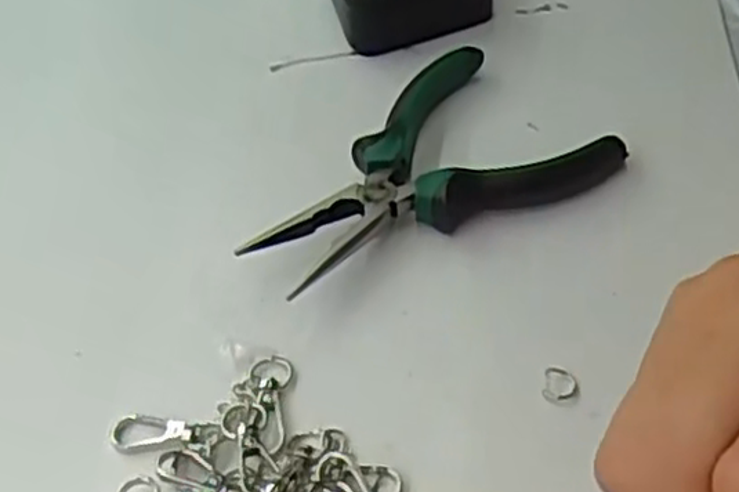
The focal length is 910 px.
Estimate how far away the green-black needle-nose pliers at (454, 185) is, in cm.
36.8
